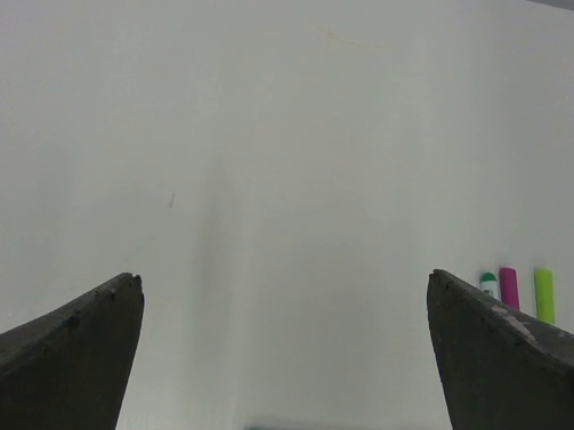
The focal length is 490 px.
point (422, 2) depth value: 452 mm.
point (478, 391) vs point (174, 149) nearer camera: Point (478, 391).
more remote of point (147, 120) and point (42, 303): Point (147, 120).
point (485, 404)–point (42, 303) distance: 293 mm.
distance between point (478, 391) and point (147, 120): 319 mm.
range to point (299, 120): 391 mm.
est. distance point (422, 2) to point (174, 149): 270 mm.
